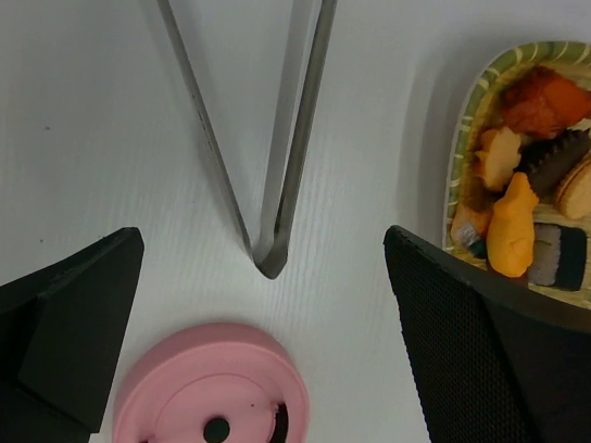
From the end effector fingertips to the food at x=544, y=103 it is two hundred six millimetres.
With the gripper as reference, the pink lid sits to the left.
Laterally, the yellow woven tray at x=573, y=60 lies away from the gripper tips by one hundred ninety-five millimetres to the right.
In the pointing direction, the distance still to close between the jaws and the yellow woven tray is one hundred forty-eight millimetres.
